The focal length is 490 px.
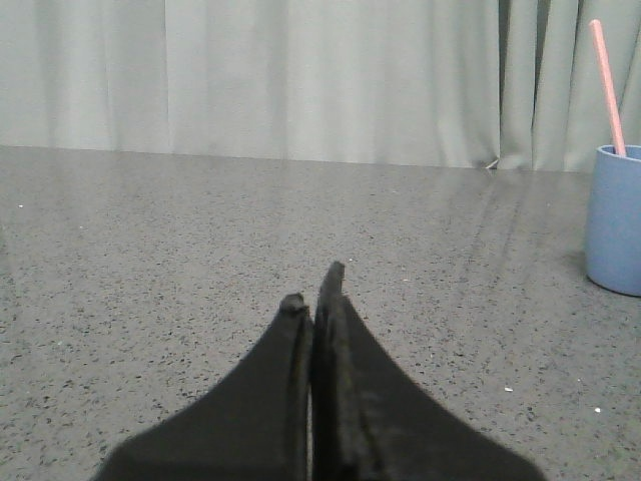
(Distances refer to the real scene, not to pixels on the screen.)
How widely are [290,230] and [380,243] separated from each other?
3.47 inches

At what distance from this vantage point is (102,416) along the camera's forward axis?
0.234m

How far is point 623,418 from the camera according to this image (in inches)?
9.85

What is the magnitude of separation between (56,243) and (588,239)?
17.46 inches

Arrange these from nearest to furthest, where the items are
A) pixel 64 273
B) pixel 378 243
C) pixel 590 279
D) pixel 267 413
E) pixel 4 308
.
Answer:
pixel 267 413
pixel 4 308
pixel 64 273
pixel 590 279
pixel 378 243

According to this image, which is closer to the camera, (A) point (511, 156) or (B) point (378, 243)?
(B) point (378, 243)

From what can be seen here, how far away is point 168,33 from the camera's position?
2.360ft

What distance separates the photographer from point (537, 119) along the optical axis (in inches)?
30.78

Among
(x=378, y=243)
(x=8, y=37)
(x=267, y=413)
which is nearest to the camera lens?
(x=267, y=413)

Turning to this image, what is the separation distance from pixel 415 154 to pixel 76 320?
0.597 metres

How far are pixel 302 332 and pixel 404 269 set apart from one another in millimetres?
316

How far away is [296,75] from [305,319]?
0.687 metres

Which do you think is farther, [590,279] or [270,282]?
[590,279]

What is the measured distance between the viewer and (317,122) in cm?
77.8

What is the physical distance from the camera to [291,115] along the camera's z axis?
2.535ft

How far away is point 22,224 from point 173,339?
0.263 meters

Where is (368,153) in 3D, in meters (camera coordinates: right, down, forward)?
(0.076, -0.104, 0.794)

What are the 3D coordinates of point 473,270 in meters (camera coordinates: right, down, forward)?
(0.128, 0.044, 0.415)

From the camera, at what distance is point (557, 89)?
30.06 inches

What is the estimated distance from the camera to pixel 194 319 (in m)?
0.319

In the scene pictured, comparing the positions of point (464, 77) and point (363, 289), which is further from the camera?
point (464, 77)

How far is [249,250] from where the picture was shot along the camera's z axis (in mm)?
433

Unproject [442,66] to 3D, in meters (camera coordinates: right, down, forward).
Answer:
(0.183, -0.229, 0.747)
